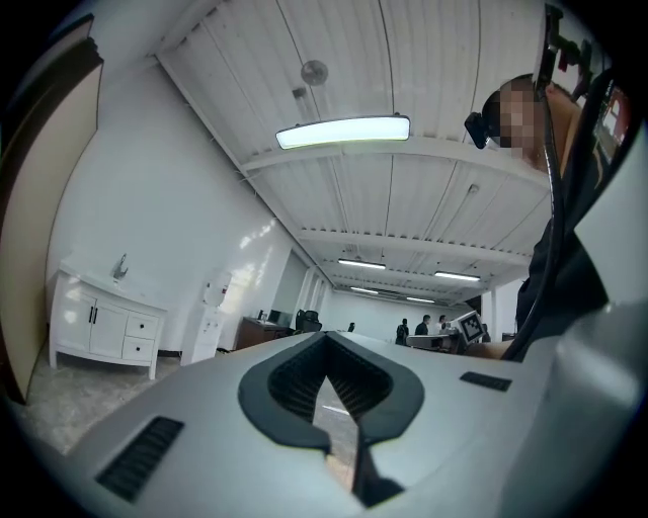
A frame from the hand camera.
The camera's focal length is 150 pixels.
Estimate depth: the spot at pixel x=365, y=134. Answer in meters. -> Around 1.045 meters.
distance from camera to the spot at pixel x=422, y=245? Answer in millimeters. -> Around 2733 millimeters.
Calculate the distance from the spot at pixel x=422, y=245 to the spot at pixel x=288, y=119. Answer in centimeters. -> Around 304.6 centimeters.
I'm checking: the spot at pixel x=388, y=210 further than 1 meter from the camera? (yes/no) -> Yes.
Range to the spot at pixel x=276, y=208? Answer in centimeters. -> Around 288.3 centimeters.
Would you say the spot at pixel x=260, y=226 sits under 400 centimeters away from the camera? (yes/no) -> Yes.
